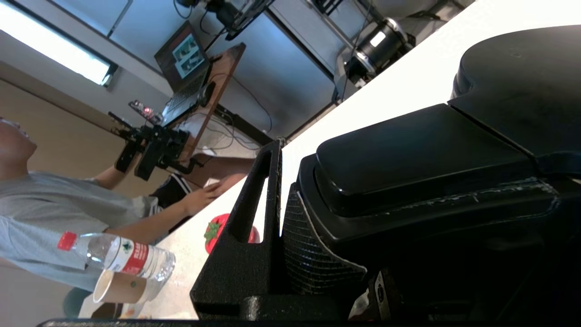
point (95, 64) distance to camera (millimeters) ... 3720
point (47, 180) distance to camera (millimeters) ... 1020
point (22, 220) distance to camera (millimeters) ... 790
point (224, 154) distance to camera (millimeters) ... 1680
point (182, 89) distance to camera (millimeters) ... 1433
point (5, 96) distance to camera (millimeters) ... 2364
